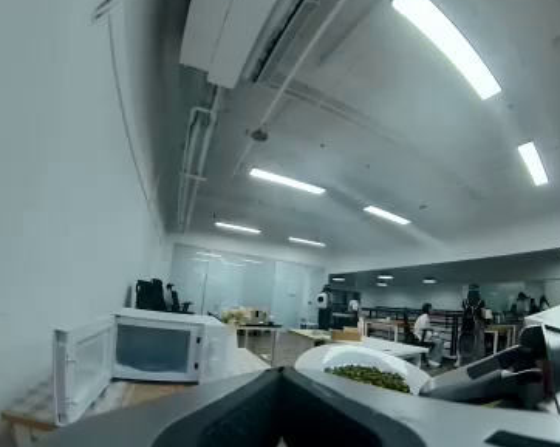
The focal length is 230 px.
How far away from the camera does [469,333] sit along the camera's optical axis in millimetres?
3246

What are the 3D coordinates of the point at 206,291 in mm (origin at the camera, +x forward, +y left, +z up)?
(5027, 1688, -1536)

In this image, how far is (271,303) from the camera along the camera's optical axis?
528.6 centimetres

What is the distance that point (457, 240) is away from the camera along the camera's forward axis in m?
4.863

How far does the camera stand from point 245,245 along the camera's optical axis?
5608 millimetres

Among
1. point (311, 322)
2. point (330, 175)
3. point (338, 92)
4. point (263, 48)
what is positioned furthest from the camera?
point (311, 322)

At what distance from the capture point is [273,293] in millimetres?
5387

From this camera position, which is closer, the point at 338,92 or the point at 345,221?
the point at 338,92

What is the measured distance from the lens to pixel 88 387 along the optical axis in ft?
1.435

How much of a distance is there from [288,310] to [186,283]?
2.489m

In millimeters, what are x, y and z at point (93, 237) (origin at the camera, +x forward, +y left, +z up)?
(1190, 1127, -52)

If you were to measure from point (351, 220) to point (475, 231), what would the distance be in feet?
10.338

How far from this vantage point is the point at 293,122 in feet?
10.749

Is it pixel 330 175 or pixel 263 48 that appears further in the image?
pixel 330 175

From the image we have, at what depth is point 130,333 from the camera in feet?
2.329

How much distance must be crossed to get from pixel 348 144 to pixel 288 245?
3.041 meters

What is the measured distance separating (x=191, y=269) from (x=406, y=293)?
5.394 m

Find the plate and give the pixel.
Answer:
(358, 368)

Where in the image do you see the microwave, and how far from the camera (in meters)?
[157, 345], 0.742 meters
